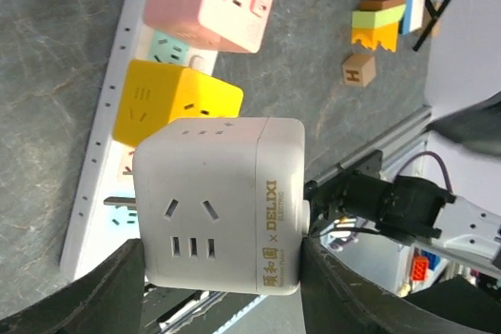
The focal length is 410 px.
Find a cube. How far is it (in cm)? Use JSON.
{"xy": [208, 3], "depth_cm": 24.3}
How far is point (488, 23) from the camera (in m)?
0.672
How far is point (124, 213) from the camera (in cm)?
31.9
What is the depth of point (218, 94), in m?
0.271
